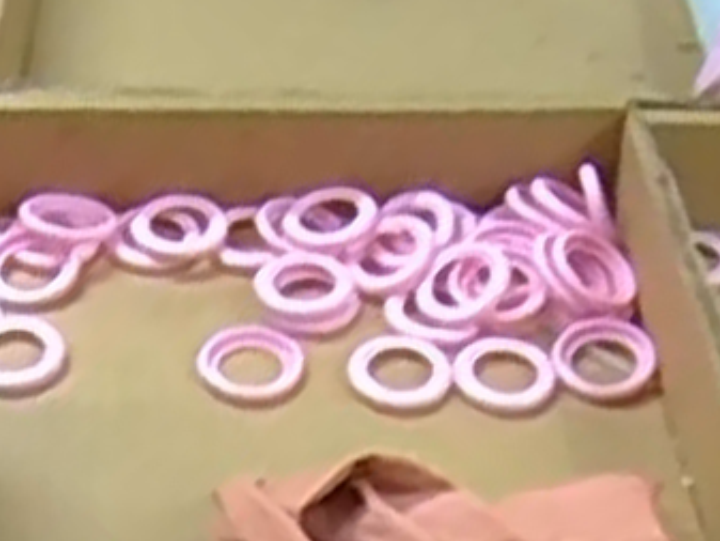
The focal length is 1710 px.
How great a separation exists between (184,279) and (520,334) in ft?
0.426

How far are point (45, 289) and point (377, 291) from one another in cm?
12.5

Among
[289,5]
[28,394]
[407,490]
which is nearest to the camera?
[407,490]

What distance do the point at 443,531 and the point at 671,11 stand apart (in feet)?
1.246

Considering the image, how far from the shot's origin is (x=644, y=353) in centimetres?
63.2

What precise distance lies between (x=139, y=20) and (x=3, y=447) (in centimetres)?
33.2

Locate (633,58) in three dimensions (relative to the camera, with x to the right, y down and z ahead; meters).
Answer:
(0.127, -0.098, 0.795)

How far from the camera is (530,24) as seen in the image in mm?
817

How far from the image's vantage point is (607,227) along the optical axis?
2.196 feet

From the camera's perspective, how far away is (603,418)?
621 millimetres

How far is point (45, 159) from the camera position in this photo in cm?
66.5

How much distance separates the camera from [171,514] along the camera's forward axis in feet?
1.859

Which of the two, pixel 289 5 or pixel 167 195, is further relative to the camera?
pixel 289 5

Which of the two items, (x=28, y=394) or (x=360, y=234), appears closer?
(x=28, y=394)

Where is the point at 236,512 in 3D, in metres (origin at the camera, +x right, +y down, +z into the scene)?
(-0.039, 0.076, 0.536)

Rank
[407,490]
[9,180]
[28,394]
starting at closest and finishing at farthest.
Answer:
[407,490], [28,394], [9,180]

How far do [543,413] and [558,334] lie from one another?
0.037 meters

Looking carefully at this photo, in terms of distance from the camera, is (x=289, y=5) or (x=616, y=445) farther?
(x=289, y=5)

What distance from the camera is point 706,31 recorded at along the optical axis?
783 millimetres

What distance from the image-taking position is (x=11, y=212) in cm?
66.9

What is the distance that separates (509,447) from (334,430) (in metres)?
0.062

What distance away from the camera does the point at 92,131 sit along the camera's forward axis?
660 mm

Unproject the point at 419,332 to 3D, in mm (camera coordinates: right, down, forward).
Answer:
(22, 23, 636)
